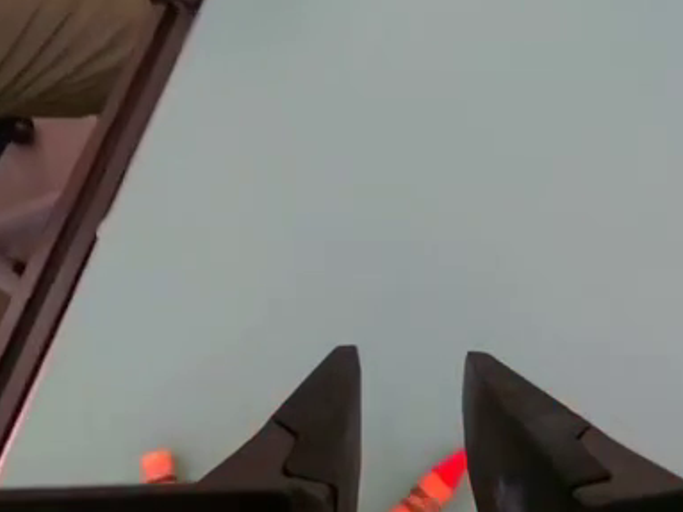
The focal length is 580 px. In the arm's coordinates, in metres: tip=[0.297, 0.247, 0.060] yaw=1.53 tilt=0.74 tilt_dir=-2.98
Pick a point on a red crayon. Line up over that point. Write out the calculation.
Red crayon: pixel (416, 498)
Spot straight below the gripper: (435, 417)
Error right in the picture ≈ -0.005 m
Error up in the picture ≈ -0.020 m
Picture right, in the arm's axes = (cos(yaw), sin(yaw)) = (cos(1.53), sin(1.53)) = (0.041, 0.999)
Picture up, in the arm's axes = (-sin(yaw), cos(yaw)) = (-0.999, 0.041)
Move = error right × picture right + error up × picture up = -0.005 × (0.041, 0.999) + (-0.020) × (-0.999, 0.041) = (0.020, -0.006) m
Goal = tip + move = (0.297, 0.247) + (0.020, -0.006) = (0.317, 0.241) m
Distance to move = √(0.020² + (-0.006)²) = 0.021 m
Lined up before moving (within 0.02 m)? 0.021 ≥ 0.02, so no
